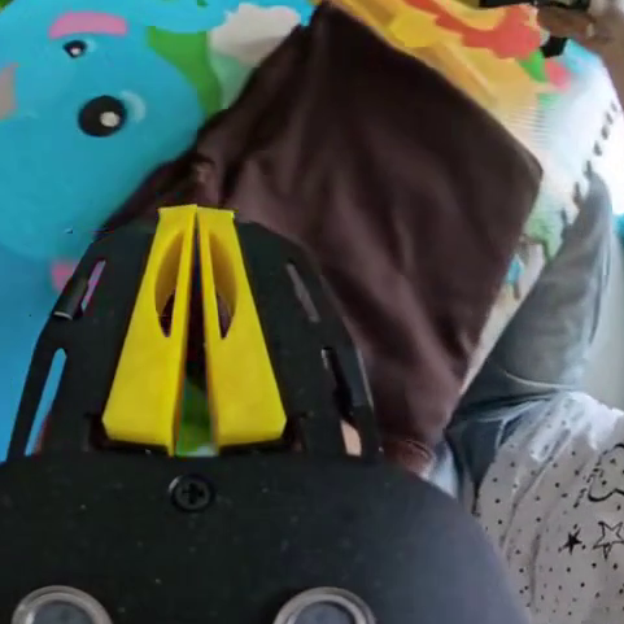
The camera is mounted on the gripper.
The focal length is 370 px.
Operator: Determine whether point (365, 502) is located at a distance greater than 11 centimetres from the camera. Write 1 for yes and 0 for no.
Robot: 0
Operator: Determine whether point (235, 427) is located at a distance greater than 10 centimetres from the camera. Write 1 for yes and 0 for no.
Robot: 0
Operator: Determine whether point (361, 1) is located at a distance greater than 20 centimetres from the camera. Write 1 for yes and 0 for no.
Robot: 1
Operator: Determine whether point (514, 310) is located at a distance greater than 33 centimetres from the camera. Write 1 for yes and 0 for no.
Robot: 1
